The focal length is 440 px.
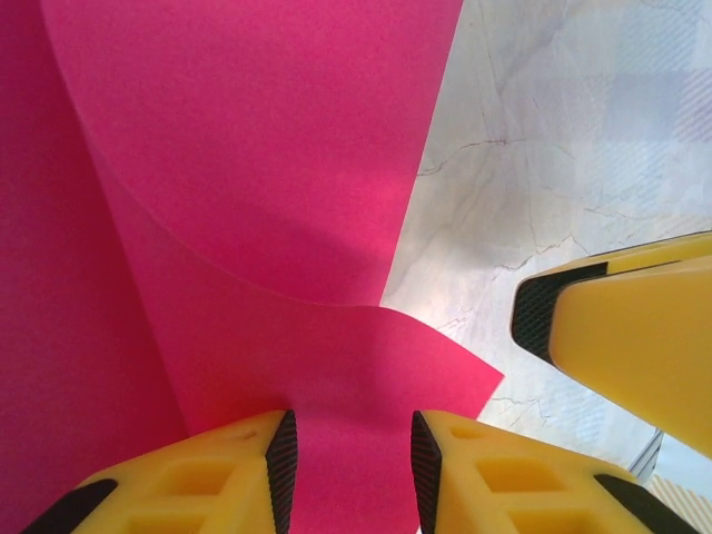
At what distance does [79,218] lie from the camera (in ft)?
0.221

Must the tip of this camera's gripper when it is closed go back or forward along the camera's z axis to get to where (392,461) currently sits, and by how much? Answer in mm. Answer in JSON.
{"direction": "forward", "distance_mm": 48}

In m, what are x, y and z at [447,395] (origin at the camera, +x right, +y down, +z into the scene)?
(0.035, 0.046, 0.158)

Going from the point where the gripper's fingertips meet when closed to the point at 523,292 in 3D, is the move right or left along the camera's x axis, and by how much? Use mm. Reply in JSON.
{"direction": "right", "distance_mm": 40}

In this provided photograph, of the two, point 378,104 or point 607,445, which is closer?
point 378,104

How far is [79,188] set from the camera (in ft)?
0.218

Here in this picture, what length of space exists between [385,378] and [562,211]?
119mm

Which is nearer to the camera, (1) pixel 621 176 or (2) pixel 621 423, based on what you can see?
(1) pixel 621 176

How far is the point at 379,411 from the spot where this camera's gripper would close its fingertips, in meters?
0.041

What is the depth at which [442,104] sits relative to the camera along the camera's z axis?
12.1 cm

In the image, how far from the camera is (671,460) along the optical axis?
1.850 ft

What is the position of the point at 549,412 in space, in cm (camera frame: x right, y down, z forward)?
(11.0, 8.0, 24.0)

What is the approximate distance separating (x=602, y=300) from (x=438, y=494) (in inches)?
1.63

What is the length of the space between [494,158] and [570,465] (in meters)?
0.105

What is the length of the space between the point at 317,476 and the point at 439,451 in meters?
0.061

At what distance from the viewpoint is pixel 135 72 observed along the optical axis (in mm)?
68

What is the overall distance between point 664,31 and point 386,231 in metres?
0.229

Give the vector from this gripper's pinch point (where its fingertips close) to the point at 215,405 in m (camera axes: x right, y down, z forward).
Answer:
(-0.029, -0.006, -0.001)

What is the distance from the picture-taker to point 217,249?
84mm

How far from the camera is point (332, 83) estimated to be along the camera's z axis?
9.4 centimetres

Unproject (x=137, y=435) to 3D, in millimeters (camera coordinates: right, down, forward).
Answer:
(-40, 31, 81)

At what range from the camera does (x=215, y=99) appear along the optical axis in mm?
78

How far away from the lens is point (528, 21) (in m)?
0.141

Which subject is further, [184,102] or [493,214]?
[493,214]

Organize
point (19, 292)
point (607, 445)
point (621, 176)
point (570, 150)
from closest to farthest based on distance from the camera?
1. point (19, 292)
2. point (570, 150)
3. point (621, 176)
4. point (607, 445)

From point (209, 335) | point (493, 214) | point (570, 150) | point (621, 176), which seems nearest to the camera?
point (209, 335)

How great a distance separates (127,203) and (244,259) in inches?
0.98
